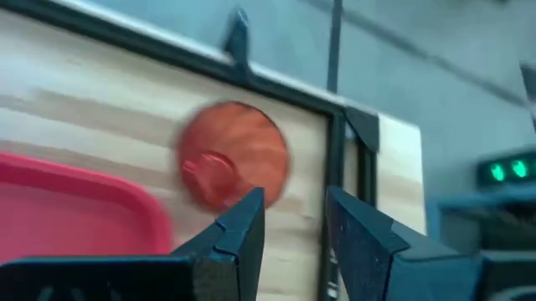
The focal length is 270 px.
How much reach is still needed along the approach axis to get level with the orange-red cup (inches)? Leave out the unit.

7.8

From the jaws, how far left or right is the orange-red cup (inches)? Leave out the unit. Positive means right.

-2.1

